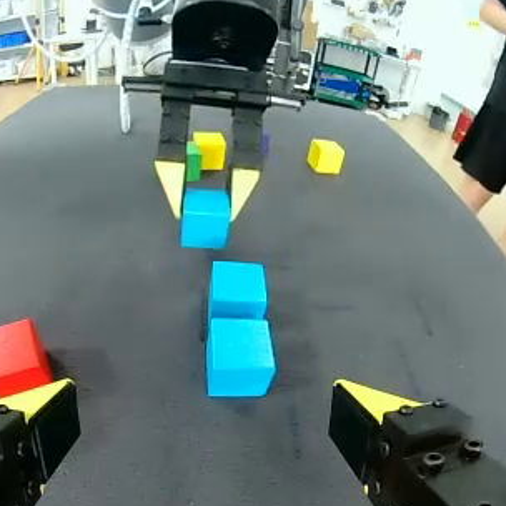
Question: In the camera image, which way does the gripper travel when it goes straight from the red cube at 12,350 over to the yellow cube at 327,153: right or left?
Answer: right

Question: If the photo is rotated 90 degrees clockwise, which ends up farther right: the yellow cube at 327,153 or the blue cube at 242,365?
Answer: the yellow cube

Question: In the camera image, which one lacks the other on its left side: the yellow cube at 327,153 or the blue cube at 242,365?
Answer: the blue cube

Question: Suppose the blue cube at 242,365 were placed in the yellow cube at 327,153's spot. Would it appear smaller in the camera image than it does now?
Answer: yes

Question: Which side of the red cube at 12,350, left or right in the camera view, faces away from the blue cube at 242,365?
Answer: left

